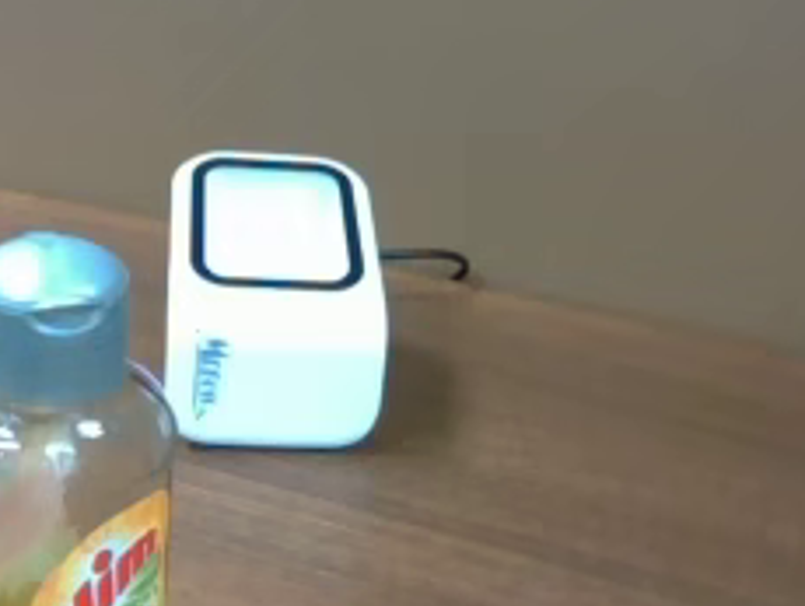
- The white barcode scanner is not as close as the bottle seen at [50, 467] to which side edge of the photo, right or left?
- left
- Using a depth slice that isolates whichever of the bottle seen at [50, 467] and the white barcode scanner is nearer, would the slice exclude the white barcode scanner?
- yes
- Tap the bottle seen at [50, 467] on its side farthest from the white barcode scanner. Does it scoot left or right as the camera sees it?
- right
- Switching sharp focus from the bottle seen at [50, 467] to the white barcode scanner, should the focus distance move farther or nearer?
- farther
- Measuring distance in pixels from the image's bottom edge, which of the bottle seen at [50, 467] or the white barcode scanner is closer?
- the bottle
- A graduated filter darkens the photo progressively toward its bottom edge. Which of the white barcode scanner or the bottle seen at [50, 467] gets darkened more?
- the bottle
